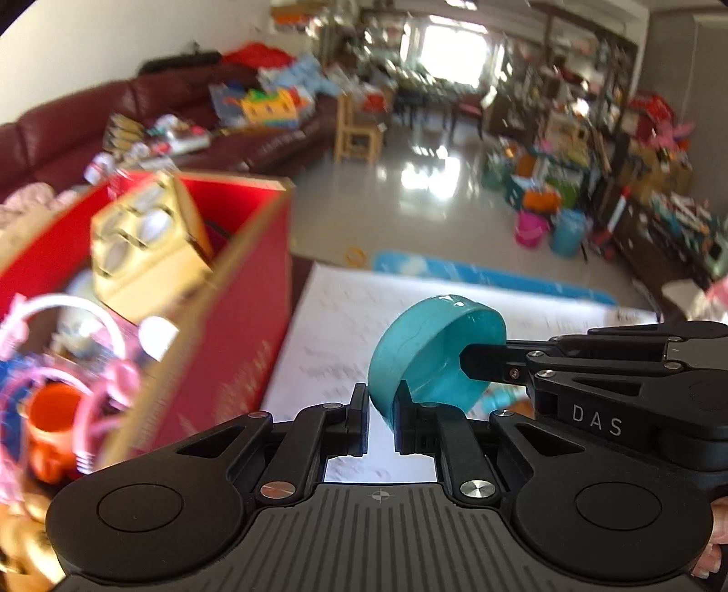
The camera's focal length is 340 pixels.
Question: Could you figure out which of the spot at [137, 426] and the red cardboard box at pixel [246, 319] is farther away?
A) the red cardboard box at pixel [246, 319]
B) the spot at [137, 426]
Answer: A

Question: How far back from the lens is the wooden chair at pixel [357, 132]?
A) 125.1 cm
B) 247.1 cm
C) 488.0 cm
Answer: B

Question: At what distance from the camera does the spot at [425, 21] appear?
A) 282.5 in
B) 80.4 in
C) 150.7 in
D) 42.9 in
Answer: C

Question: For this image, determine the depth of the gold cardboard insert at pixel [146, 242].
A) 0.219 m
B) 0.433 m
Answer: A

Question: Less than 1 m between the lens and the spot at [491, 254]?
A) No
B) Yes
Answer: A

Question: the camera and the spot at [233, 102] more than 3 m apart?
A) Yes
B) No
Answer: B

